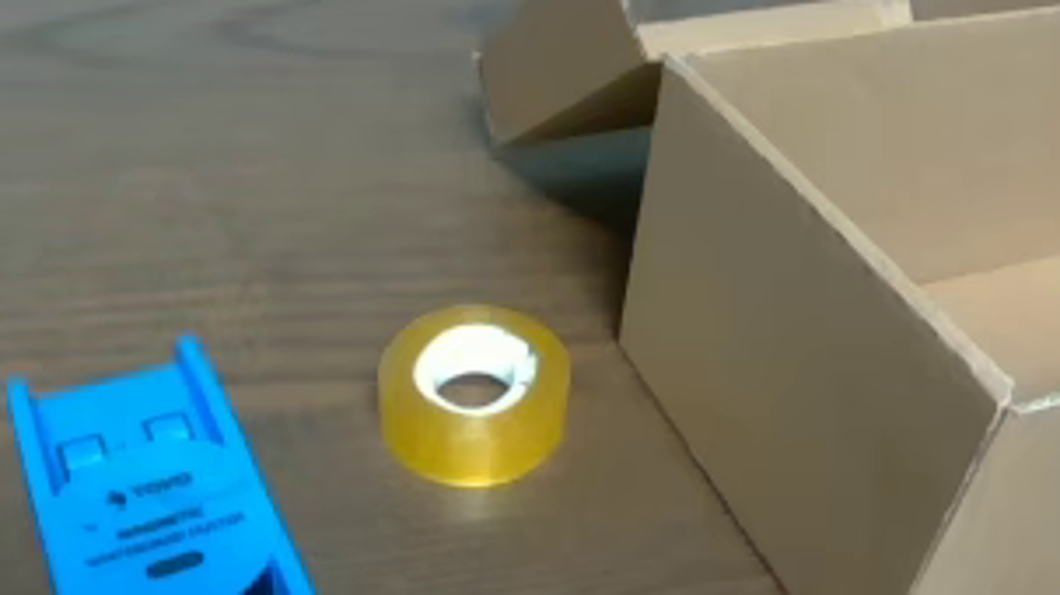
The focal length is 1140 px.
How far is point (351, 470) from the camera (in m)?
0.314
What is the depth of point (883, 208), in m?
0.370
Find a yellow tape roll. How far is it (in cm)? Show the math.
Pixel: (463, 446)
Edges: (379, 395), (564, 395)
Size in pixels = 564 - 379 = 185 px
Actual size ≈ 5.2 cm
Depth = focal length · actual size / size in pixels = 1140 · 5.2 / 185 = 32.0 cm
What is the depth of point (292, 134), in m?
0.442
